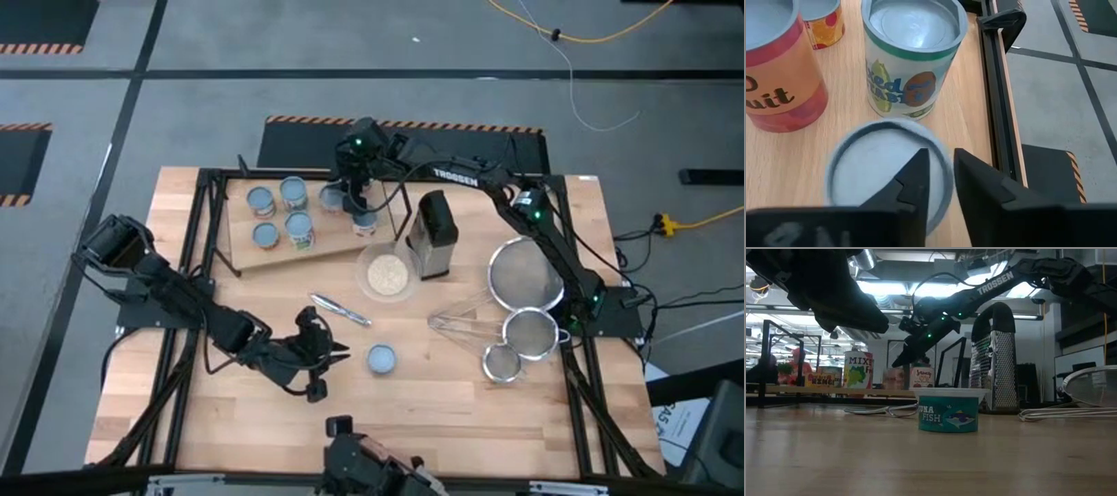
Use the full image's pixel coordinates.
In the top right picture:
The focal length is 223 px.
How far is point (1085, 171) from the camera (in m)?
1.152
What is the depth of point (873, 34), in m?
0.119
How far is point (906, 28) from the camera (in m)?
0.132
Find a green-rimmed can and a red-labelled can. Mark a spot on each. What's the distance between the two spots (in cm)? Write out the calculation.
Green-rimmed can: at (908, 55), depth: about 11.9 cm
Red-labelled can: at (764, 76), depth: about 11.6 cm
Gap in the image plane: about 7.6 cm
Depth gap = 11.9 - 11.6 = 0.3 cm
Straight-line distance = sqrt(gap in the image plane^2 + depth gap^2) = sqrt(7.6^2 + 0.3^2) = 7.6 cm
